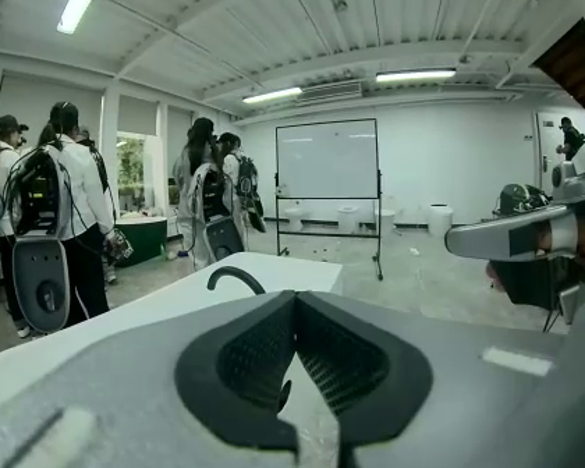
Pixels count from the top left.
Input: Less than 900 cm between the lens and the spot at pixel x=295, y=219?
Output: yes
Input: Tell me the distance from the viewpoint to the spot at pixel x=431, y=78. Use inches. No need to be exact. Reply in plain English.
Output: Along the camera's viewing axis, the spot at pixel x=431, y=78 is 106 in out.
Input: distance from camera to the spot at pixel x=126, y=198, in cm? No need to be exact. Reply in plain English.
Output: The estimated depth of the spot at pixel x=126, y=198 from the camera is 300 cm.
